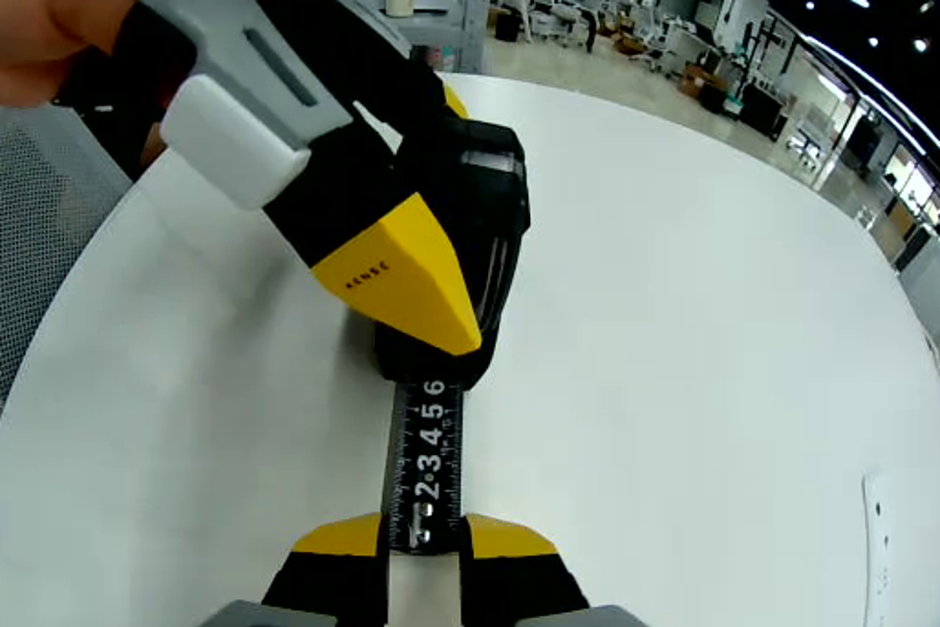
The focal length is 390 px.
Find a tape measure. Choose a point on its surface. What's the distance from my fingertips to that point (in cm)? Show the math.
Where the fingertips would meet: at (442, 511), depth ≈ 12.5 cm
Tape measure: at (428, 408), depth ≈ 13.3 cm
Forward = object depth − fingertip depth = 13.3 − 12.5 = 0.8 cm
Right of the fingertips ≈ -0.5 cm
Down from the fingertips ≈ -3.6 cm
Straight-line distance = √(forward² + right² + down²) = √(0.8² + (-0.5)² + (-3.6)²) = 3.7 cm
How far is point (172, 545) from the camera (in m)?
0.108
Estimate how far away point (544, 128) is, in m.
0.293
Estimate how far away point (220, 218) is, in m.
0.207
